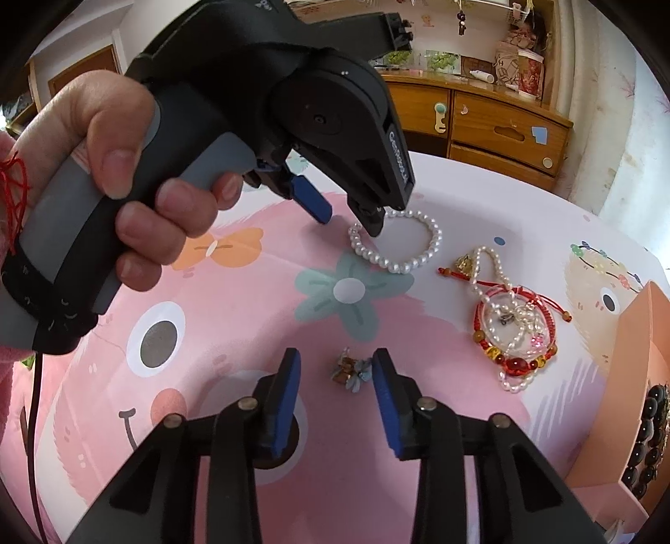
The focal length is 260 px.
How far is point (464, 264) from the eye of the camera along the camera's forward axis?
0.17 meters

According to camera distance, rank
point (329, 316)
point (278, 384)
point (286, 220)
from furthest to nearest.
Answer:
1. point (286, 220)
2. point (329, 316)
3. point (278, 384)

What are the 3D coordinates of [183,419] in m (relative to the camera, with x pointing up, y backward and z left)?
(-0.043, -0.065, 0.050)

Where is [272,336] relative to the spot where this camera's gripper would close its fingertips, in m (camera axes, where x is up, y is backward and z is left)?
(0.006, -0.026, 0.041)

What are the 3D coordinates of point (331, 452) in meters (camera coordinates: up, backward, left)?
(-0.082, -0.110, 0.003)

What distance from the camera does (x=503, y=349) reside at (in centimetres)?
12.4

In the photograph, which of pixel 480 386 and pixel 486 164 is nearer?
pixel 480 386

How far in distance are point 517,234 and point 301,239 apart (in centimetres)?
19.5

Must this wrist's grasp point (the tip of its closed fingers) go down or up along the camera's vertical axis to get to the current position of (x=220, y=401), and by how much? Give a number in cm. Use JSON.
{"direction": "down", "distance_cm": 3.1}

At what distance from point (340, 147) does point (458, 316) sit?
0.12 meters

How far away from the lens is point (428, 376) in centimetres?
12.8

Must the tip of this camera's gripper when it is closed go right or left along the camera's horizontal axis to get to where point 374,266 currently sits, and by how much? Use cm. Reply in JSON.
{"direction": "right", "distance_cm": 2.6}

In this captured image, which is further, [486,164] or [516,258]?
[486,164]

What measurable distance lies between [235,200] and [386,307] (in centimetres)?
10.8

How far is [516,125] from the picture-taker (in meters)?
0.44

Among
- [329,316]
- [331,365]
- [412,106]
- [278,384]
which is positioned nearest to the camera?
[278,384]

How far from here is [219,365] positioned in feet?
0.48

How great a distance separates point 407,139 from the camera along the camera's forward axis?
0.66 meters

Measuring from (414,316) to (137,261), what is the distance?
14.5 cm

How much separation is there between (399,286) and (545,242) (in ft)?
0.52

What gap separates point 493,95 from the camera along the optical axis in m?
0.41

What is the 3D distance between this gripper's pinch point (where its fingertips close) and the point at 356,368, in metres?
0.01

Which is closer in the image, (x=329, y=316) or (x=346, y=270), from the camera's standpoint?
(x=329, y=316)

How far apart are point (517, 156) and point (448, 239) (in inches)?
23.75

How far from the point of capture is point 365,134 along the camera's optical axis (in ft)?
0.26

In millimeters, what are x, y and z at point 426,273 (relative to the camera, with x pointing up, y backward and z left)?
(11, -172, -63)

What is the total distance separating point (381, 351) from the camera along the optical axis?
0.11m
